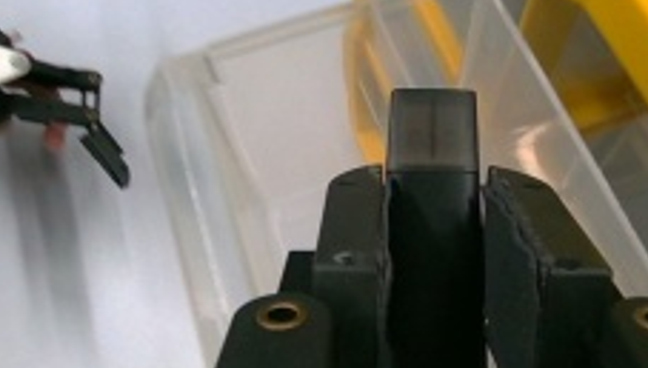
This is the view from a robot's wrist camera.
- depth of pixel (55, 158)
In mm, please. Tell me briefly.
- From the lens, pixel (55, 158) is about 470 mm away.
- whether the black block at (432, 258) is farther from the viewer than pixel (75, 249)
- No
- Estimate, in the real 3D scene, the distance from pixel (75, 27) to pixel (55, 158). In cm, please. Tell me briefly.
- Measured in 3D, the distance from pixel (75, 27) to pixel (55, 158) is 12.3 cm.
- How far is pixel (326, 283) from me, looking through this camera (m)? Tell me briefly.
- The distance from the camera to pixel (326, 283) is 0.072 m.
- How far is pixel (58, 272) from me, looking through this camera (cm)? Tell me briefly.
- Along the camera's viewing axis, pixel (58, 272) is 43.1 cm out.
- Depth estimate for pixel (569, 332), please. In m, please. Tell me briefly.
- Along the camera's viewing axis, pixel (569, 332) is 0.068 m out.
